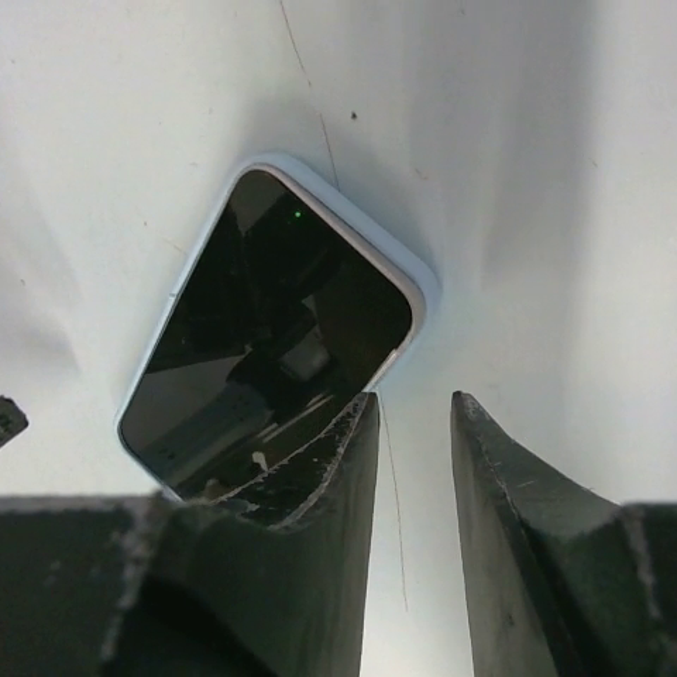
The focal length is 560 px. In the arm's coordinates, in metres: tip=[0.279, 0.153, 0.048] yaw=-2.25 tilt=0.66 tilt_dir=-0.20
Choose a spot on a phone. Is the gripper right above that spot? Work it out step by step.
Phone: at (301, 302)
Where the gripper would land: (449, 354)
Gap right in the picture ≈ -0.046 m
Gap up in the picture ≈ 0.018 m
Picture right, in the arm's axes = (cos(yaw), sin(yaw)) = (cos(-2.25), sin(-2.25)) = (-0.628, -0.778)
Picture up, in the arm's axes = (-sin(yaw), cos(yaw)) = (0.778, -0.628)
Move = gap right × picture right + gap up × picture up = -0.046 × (-0.628, -0.778) + 0.018 × (0.778, -0.628) = (0.043, 0.024) m
Target = tip + move = (0.279, 0.153) + (0.043, 0.024) = (0.322, 0.177) m
Length of the move = √(0.043² + 0.024²) = 0.049 m
Lined up (within 0.02 m)? 0.049 ≥ 0.02, so no
